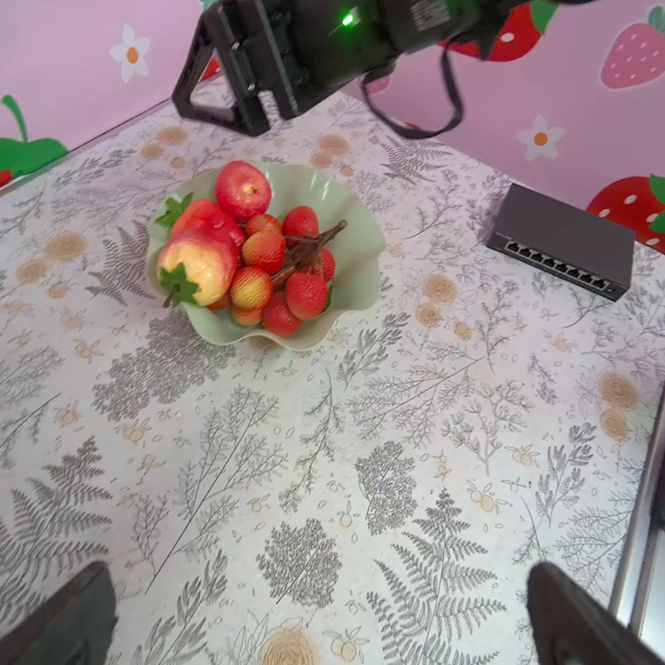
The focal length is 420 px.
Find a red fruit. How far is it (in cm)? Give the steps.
Pixel: (242, 187)
Edges: (228, 213), (257, 169)
Apparent size = √((257 - 228)² + (213 - 169)²) = 53 px
Real size ≈ 4.9 cm
Distance from the camera = focal length × real size / apparent size = 420 × 4.9 / 53 = 38.8 cm
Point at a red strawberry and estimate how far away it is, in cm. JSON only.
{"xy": [655, 205], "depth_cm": 57.2}
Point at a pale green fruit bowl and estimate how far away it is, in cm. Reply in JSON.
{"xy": [301, 185], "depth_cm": 45.7}
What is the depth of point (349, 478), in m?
0.356
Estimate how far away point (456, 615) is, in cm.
31.2
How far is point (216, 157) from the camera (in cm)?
55.9
